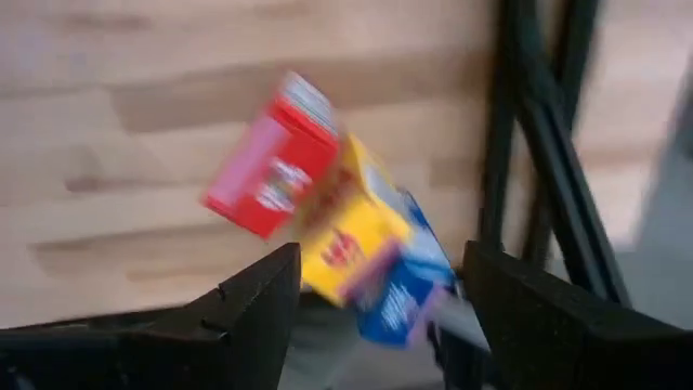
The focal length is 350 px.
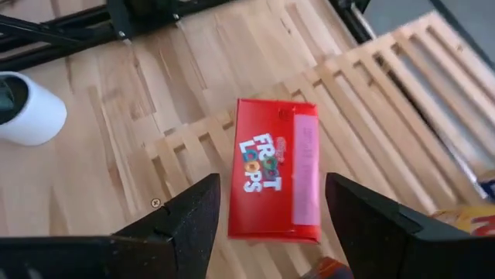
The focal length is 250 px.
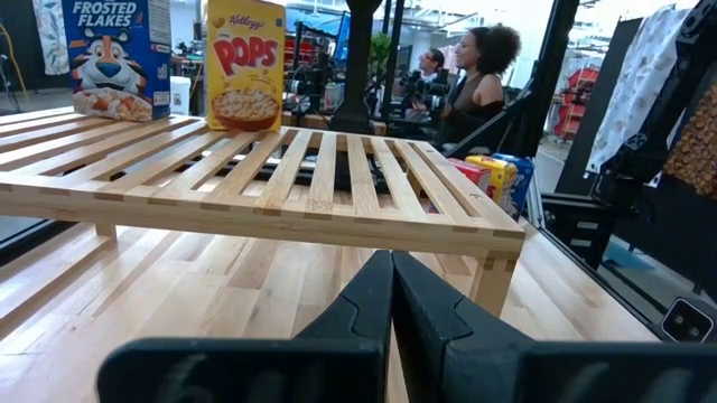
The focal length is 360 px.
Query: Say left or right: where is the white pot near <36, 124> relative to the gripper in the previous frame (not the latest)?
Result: left
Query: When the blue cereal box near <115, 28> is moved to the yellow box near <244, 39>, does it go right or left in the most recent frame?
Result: right
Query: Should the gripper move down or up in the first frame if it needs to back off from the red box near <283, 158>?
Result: down
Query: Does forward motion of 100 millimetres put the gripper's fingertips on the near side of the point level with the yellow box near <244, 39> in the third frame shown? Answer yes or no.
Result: yes
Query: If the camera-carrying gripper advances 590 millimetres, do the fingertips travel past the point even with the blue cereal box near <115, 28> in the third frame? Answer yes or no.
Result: yes
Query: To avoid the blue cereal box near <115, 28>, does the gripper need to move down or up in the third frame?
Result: down
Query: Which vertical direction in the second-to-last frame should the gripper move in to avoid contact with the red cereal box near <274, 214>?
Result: up
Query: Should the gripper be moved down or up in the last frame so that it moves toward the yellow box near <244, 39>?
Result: up
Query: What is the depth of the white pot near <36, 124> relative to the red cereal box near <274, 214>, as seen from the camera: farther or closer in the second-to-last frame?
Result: farther
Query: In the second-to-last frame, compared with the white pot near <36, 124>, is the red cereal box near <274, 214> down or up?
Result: down
